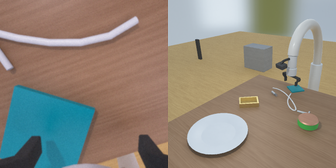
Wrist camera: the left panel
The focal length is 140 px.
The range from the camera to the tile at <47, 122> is 14.1 cm.
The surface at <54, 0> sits 12.7 cm from the camera.
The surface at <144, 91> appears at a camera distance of 13.5 cm.
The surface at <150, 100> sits 13.6 cm from the camera.
